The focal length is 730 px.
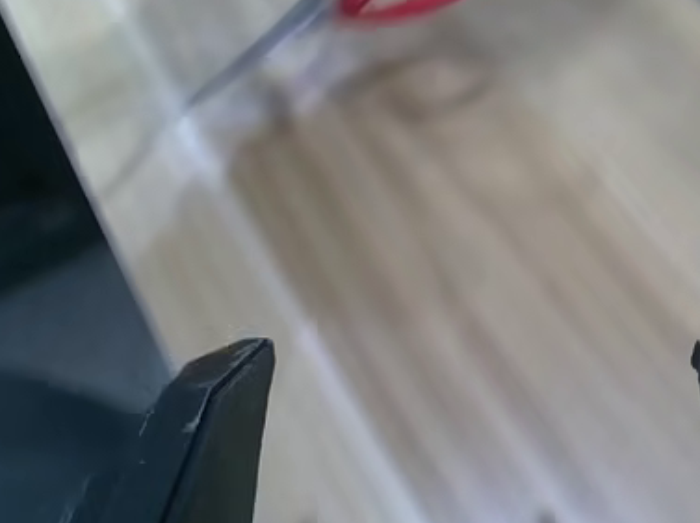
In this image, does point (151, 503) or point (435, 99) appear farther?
point (435, 99)

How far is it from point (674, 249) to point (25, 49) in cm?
31.4

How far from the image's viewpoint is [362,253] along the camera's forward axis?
29.4 cm

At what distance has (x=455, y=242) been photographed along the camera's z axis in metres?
0.291

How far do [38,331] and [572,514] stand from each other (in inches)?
34.55

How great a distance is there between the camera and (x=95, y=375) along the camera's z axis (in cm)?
92.6

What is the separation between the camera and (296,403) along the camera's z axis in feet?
0.871

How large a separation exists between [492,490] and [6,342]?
87.8 centimetres

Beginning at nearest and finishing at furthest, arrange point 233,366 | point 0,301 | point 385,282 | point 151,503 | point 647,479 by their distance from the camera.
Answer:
point 151,503, point 233,366, point 647,479, point 385,282, point 0,301

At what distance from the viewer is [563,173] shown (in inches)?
11.84

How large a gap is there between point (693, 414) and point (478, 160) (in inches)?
5.32

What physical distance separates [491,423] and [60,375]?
0.799m

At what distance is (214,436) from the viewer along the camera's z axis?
0.327 ft

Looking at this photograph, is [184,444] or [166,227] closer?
[184,444]

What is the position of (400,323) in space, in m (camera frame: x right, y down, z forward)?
(0.019, 0.024, 0.277)

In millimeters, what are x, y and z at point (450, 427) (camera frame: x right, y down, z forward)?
(36, 59, 253)

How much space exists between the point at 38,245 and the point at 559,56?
2.645ft

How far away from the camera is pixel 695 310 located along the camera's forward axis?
262 mm

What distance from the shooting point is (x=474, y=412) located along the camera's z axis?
25.5 centimetres

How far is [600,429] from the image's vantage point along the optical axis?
0.245 metres

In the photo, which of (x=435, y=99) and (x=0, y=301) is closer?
(x=435, y=99)

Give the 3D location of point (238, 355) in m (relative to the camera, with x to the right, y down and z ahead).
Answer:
(-0.018, 0.015, 0.118)

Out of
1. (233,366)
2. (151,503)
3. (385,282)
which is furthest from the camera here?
(385,282)
